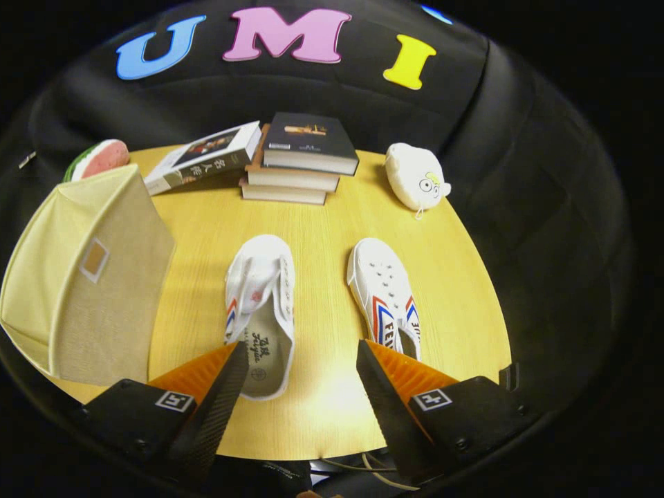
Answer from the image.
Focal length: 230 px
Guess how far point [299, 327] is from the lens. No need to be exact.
11 inches
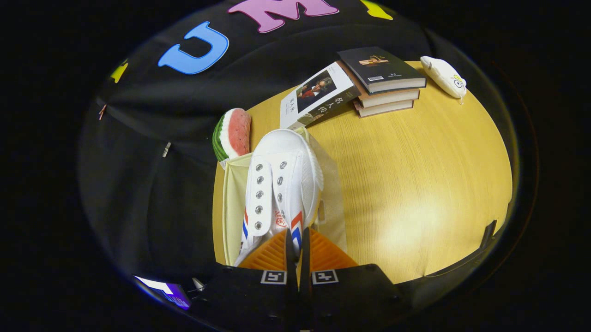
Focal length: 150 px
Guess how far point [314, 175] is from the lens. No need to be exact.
6 inches
